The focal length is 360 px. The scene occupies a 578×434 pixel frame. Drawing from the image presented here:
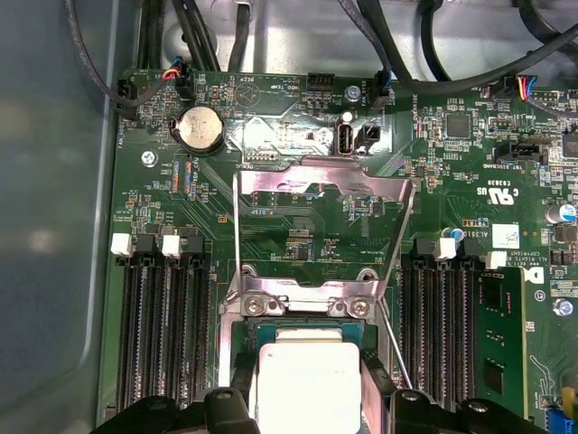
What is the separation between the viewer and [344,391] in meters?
0.143

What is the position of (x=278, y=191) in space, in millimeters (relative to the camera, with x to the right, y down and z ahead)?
(-4, -14, 166)

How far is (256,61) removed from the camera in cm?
18.9

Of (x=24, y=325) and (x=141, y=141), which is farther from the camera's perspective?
(x=141, y=141)

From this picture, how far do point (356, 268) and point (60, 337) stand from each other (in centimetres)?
12.3

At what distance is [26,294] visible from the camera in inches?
4.48

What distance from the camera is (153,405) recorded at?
9.9 cm

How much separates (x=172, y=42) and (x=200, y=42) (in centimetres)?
1.7

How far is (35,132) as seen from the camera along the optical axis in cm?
11.5

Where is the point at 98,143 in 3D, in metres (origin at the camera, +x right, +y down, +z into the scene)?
(-0.083, -0.034, 0.157)

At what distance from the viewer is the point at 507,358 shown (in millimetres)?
139

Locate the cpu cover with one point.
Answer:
(316, 177)

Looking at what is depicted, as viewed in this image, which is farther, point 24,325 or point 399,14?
point 399,14

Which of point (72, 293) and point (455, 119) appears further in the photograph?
point (455, 119)

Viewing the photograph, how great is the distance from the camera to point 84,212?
5.78 inches

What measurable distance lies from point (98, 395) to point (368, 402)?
0.374 ft

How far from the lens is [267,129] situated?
0.170m

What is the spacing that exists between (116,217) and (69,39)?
2.88 inches
